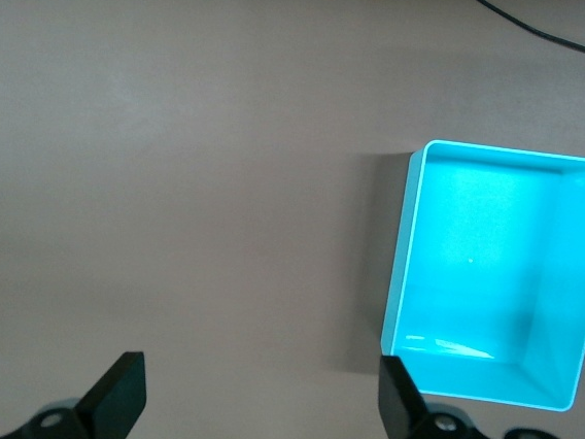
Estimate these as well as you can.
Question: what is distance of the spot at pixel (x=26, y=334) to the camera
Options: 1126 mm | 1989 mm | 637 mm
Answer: 637 mm

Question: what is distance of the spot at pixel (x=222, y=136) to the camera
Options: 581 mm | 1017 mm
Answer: 581 mm

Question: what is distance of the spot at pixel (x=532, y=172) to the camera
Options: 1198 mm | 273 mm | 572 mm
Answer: 572 mm

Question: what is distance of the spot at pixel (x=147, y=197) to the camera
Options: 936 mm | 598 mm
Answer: 598 mm

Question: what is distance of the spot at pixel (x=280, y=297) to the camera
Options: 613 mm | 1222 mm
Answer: 613 mm

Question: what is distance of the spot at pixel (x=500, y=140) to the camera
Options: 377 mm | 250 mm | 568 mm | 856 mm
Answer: 568 mm

